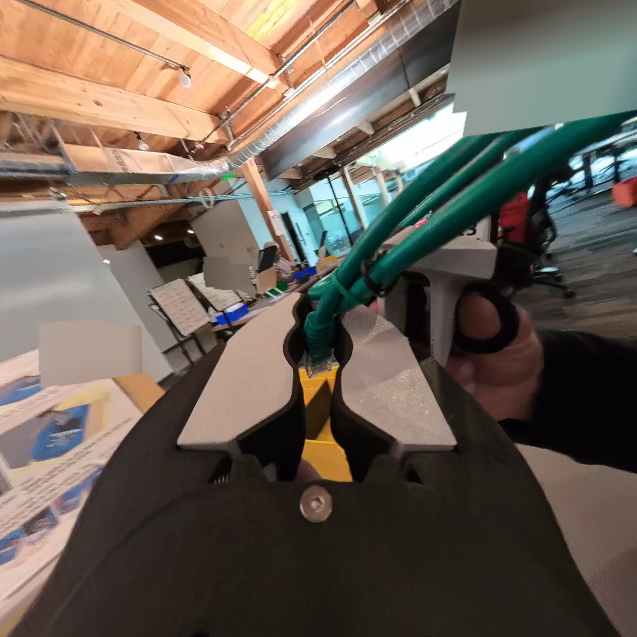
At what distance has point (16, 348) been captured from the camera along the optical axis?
318.4 cm

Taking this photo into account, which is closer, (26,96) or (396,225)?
(396,225)

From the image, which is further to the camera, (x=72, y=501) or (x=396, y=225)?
(x=72, y=501)

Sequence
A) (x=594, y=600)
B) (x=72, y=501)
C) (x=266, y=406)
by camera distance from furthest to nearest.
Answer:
(x=72, y=501)
(x=266, y=406)
(x=594, y=600)

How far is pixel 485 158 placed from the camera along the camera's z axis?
79 millimetres

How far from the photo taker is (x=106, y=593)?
0.039 metres

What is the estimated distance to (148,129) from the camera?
317.7 cm

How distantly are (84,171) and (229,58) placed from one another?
184.9 centimetres

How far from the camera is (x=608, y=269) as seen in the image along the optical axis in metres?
2.195

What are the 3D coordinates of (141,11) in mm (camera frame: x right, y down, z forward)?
(-1288, -2230, 1941)

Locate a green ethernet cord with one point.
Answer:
[318,332]

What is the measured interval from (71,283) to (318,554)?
5.103 metres

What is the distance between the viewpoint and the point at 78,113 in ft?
8.396

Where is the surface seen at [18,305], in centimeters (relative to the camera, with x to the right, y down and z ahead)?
(-368.8, -16.1, 328.4)

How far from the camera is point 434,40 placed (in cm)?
310.8

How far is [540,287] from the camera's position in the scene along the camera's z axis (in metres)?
2.366

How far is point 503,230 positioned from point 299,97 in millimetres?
2986

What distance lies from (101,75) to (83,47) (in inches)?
13.95
